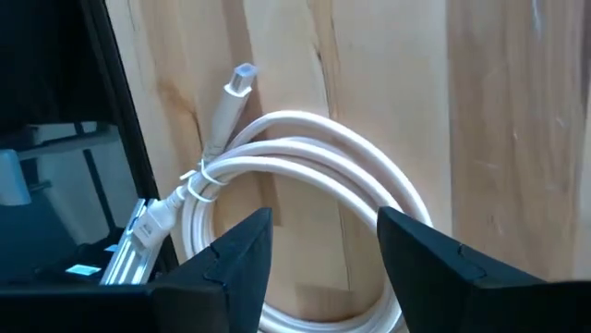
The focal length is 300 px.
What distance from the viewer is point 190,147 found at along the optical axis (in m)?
0.191

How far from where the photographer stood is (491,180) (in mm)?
127

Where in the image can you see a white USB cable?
(305, 147)

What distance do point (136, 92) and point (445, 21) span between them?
0.183 m

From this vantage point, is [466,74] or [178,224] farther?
[178,224]

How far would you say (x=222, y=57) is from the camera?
16.3 centimetres

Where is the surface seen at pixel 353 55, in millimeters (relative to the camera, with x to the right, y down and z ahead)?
(23, -50, 134)

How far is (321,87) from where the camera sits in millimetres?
144

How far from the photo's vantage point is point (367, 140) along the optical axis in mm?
142

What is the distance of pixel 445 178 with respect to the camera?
0.134 m

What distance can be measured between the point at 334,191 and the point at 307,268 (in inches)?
2.83

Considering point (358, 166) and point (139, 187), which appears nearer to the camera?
point (358, 166)

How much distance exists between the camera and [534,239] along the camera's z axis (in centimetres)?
12.6

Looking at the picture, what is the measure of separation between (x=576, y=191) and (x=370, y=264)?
3.71 inches

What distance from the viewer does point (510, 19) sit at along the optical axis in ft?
0.354

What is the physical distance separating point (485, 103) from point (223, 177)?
0.404 ft

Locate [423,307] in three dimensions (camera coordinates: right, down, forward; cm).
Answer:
(3.1, 3.5, 7.5)

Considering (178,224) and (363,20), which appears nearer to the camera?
(363,20)
